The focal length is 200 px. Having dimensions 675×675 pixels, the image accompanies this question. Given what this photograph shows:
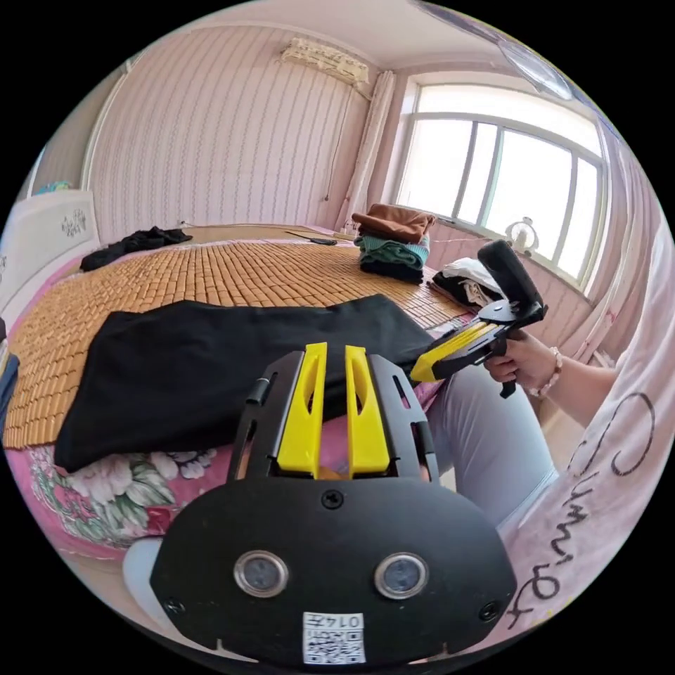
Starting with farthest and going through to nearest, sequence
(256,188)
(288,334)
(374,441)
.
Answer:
1. (256,188)
2. (288,334)
3. (374,441)

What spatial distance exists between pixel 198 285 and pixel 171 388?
1.237 feet

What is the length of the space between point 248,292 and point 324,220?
246.4 centimetres

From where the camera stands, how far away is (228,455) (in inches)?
6.59

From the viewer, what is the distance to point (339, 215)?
2382 mm

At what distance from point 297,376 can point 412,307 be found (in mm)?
545

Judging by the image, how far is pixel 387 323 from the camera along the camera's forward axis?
0.41 meters

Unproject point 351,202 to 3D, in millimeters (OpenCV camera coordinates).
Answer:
(165, -1834, 2167)

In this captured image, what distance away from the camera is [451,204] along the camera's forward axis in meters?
1.66

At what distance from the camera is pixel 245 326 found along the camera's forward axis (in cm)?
30.5

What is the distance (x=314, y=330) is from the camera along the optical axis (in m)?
0.34

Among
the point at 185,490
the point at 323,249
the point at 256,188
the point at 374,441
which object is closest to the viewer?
the point at 374,441

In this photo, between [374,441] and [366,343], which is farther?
[366,343]

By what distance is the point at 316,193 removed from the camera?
204.4 cm

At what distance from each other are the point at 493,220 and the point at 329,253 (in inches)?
72.83

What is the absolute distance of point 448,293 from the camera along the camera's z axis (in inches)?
28.95

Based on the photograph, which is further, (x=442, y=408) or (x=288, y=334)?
(x=442, y=408)

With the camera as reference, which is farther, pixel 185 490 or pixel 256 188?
pixel 256 188

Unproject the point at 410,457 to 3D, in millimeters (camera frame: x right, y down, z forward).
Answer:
(25, 40, 62)

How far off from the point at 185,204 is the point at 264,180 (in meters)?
0.88

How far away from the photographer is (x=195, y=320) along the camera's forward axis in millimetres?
267

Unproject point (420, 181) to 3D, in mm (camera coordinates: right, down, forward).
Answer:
(999, -2001, 1810)

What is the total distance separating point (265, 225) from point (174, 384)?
2.17 metres
